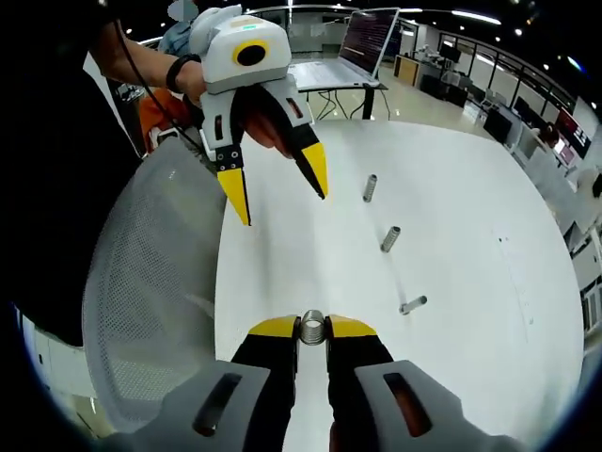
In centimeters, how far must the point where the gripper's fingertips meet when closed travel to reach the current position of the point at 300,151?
13.3

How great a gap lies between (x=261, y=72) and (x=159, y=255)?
27.9 cm

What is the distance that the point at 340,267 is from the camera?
285 mm

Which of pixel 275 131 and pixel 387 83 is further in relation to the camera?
pixel 387 83

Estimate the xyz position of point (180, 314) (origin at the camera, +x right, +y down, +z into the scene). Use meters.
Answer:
(-0.207, 0.136, 0.251)

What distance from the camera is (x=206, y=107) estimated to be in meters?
0.135

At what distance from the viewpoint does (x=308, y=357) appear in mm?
216

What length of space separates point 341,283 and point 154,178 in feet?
1.083

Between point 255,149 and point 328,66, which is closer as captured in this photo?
point 255,149

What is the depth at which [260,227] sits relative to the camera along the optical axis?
1.080ft

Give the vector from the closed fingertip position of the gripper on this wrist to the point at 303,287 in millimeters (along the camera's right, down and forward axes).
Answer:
(-12, 18, 145)

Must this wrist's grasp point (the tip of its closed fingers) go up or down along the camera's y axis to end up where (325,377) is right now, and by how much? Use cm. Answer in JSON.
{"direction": "down", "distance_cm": 12.2}

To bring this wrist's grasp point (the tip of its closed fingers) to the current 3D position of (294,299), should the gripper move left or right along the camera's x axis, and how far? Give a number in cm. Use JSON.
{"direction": "left", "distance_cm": 2.3}

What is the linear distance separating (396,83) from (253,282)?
525.5cm

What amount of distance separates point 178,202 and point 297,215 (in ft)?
0.690

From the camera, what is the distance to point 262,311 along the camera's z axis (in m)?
0.252

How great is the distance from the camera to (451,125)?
2288mm

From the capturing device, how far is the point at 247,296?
0.264 m

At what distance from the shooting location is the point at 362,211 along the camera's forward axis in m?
0.342

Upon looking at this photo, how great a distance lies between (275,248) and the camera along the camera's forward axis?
0.306 metres

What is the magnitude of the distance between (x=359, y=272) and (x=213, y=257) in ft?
0.862

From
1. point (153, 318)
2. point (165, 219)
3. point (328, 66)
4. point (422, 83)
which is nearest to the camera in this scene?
point (153, 318)

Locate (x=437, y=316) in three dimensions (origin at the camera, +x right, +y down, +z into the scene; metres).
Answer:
(0.192, 0.129, 0.232)

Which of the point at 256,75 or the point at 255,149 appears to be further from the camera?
the point at 255,149

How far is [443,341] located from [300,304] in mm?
223

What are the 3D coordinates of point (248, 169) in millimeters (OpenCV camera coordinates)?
(-135, -138, 420)

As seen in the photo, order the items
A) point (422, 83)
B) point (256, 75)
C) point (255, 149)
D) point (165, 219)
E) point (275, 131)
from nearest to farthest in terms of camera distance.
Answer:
1. point (256, 75)
2. point (275, 131)
3. point (165, 219)
4. point (255, 149)
5. point (422, 83)
